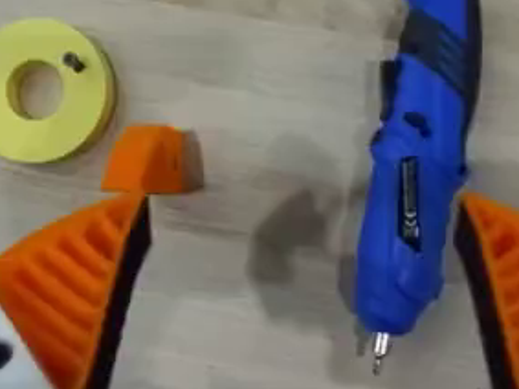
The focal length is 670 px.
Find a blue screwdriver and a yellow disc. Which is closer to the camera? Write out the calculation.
Blue screwdriver: at (430, 77), depth ≈ 36.5 cm
Yellow disc: at (33, 41), depth ≈ 41.0 cm
Compare the depths: 36.5 < 41.0
Closer: blue screwdriver
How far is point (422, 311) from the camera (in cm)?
36.2
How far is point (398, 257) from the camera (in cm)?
35.3
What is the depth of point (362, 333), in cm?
39.6
